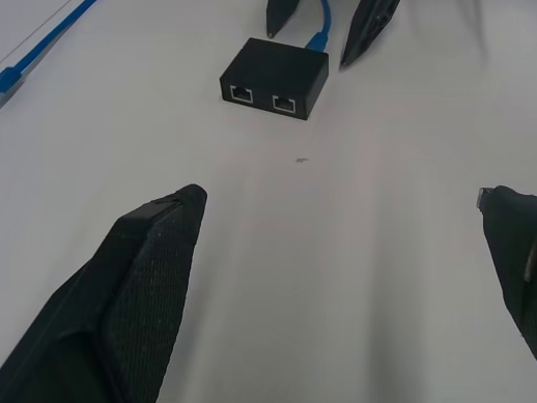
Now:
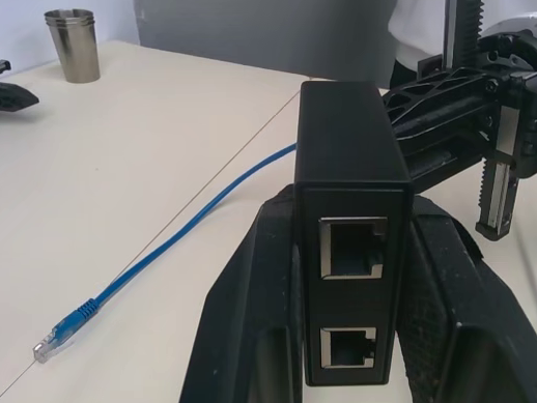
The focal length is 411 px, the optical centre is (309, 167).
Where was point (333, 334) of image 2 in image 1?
moved
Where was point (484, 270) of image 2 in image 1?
on the gripper
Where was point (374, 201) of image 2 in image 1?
moved
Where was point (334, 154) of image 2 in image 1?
on the gripper
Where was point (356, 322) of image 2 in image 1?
moved
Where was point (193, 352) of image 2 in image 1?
on the gripper
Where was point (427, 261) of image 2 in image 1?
on the gripper
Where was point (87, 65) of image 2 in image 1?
out of view
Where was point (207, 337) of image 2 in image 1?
on the gripper
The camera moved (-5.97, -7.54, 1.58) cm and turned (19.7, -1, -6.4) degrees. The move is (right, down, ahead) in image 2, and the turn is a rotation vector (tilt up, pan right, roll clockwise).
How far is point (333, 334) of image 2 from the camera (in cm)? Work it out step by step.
Match in image 1: it moved, so can't triangulate
Depth ~ 8.3 cm
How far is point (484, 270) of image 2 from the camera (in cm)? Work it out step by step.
Match in image 1: it moves with the camera, so can't triangulate
Depth ~ 6.6 cm
